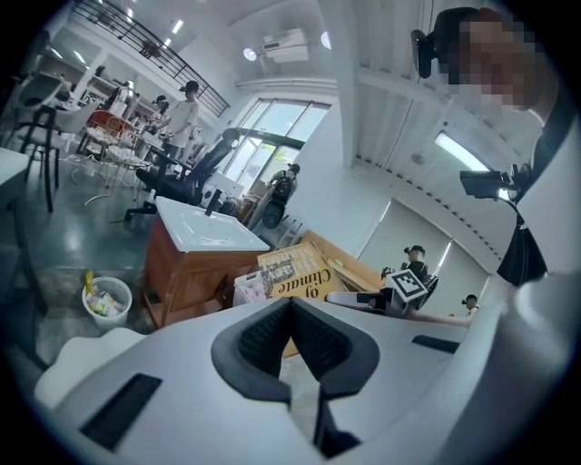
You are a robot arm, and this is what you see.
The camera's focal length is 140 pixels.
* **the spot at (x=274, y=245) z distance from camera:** 304 cm.
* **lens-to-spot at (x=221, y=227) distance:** 79 cm.
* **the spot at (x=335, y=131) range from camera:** 311 cm.
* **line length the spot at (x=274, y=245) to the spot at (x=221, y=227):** 229 cm.
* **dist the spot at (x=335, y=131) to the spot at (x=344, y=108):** 195 cm.
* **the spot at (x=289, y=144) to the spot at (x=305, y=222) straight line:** 262 cm.
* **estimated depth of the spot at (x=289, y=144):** 389 cm.
